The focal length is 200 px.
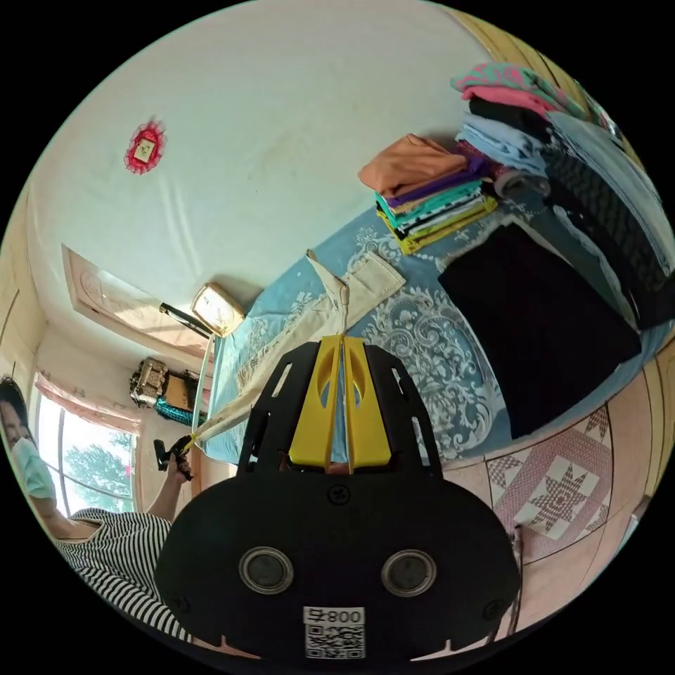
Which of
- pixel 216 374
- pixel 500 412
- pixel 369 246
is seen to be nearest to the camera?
pixel 500 412

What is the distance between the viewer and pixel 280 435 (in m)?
0.064

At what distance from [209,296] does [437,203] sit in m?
1.188

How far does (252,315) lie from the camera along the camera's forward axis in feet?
3.372

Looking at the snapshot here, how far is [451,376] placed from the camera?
0.332 m

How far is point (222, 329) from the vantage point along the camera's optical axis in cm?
119.3

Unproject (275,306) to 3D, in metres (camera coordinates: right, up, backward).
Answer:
(-0.304, 0.166, -0.887)

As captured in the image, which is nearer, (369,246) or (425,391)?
(425,391)

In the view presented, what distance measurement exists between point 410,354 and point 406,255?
11.71 inches

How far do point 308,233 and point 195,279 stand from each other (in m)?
0.727

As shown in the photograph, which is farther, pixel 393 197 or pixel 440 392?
pixel 393 197

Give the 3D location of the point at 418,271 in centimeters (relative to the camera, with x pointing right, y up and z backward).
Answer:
(20.2, 18.5, -46.9)

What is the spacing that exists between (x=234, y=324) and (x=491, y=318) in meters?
1.266

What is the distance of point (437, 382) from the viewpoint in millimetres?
345

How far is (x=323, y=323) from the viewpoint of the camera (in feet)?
2.068

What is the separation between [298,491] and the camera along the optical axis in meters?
0.044

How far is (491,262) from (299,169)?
0.732 meters

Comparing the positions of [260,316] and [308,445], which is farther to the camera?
[260,316]

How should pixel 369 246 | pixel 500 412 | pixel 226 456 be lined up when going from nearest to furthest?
pixel 500 412, pixel 369 246, pixel 226 456

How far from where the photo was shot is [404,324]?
0.440m

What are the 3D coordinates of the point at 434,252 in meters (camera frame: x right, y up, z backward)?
(0.249, 0.237, -0.456)

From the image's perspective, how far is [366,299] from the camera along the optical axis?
1.780 ft

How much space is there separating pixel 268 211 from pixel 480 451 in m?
1.031
